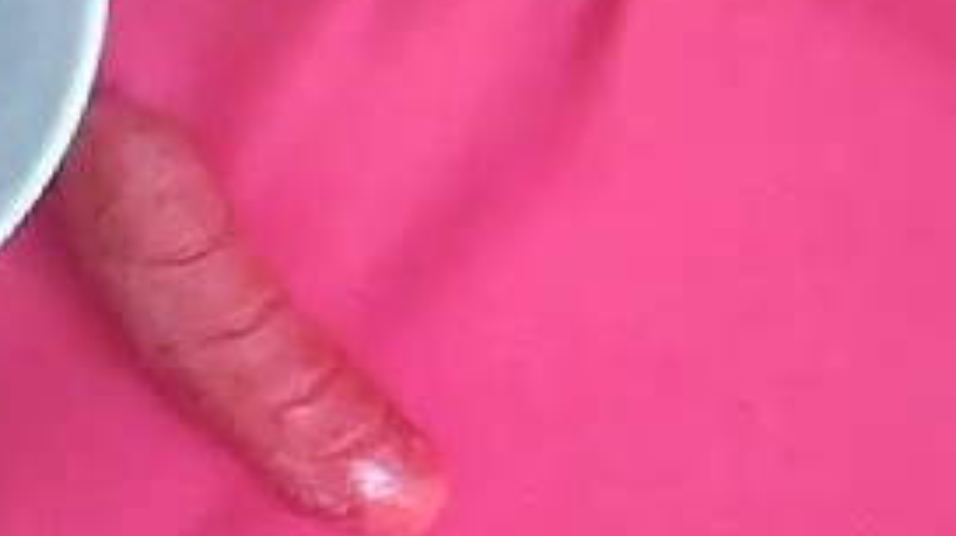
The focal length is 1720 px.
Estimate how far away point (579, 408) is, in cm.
31.3
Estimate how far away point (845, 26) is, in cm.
30.6
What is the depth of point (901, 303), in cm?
30.5
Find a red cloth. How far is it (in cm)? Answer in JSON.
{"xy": [810, 232], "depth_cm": 30.7}
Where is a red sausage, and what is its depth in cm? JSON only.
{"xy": [162, 257], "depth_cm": 29.8}
